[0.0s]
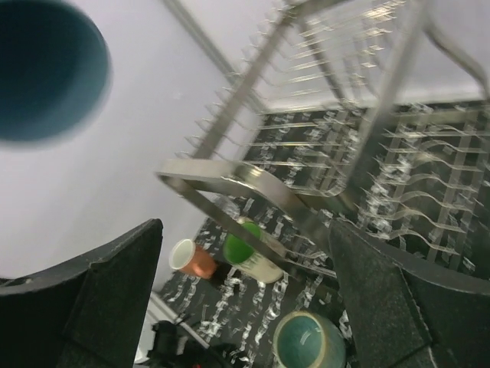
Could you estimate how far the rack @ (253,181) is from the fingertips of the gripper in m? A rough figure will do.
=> 0.10 m
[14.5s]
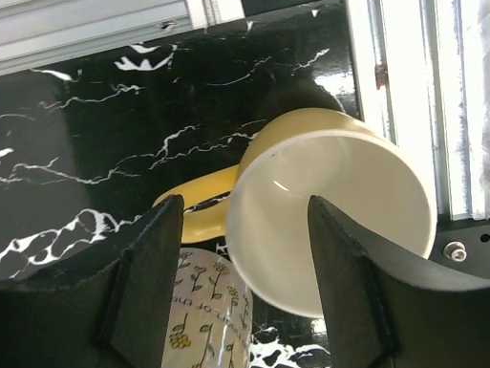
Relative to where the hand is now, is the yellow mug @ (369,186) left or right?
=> right
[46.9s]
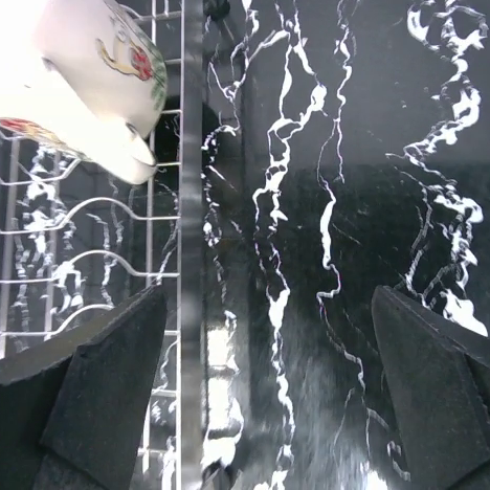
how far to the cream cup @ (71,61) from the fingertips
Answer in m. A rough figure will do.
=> 0.16 m
